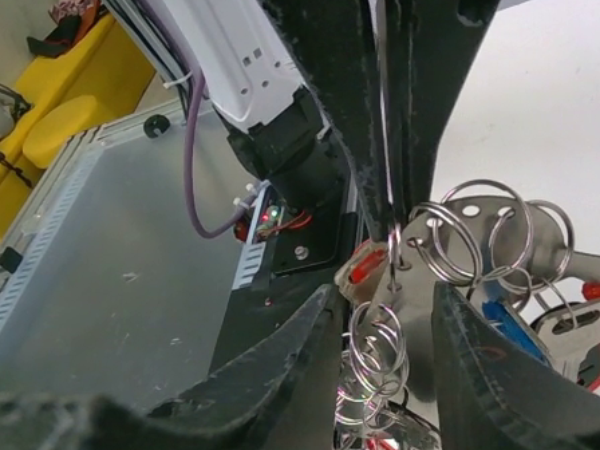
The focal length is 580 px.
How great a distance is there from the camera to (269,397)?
0.257 ft

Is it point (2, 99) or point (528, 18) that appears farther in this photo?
point (2, 99)

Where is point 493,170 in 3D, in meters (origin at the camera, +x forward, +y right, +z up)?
(0.516, 0.180, 0.050)

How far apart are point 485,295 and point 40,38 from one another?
137.24 inches

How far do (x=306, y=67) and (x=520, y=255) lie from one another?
0.259 feet

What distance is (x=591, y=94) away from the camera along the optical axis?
51.7 centimetres

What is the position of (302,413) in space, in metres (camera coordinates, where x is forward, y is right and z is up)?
(0.077, 0.001, -0.025)

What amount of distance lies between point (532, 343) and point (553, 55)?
1.743ft

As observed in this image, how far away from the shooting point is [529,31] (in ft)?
2.07

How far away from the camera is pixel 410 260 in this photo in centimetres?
15.7

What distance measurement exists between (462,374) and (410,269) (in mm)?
72

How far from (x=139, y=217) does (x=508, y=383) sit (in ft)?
2.40

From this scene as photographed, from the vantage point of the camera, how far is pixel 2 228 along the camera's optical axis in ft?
7.78

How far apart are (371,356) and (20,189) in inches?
100.24

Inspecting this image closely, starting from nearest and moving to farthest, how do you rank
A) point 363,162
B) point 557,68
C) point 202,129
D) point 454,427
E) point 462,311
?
1. point 454,427
2. point 462,311
3. point 363,162
4. point 557,68
5. point 202,129

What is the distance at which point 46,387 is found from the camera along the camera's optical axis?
0.63 m

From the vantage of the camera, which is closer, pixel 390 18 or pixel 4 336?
pixel 390 18

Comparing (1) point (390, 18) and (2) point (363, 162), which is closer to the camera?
(1) point (390, 18)

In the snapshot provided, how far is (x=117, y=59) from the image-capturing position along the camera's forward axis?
2978 mm

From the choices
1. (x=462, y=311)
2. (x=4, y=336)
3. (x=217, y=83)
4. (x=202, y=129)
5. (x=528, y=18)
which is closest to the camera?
(x=462, y=311)

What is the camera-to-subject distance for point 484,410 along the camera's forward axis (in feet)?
0.23

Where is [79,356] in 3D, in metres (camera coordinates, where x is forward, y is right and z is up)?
(0.637, -0.223, -0.136)

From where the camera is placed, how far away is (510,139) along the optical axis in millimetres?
531
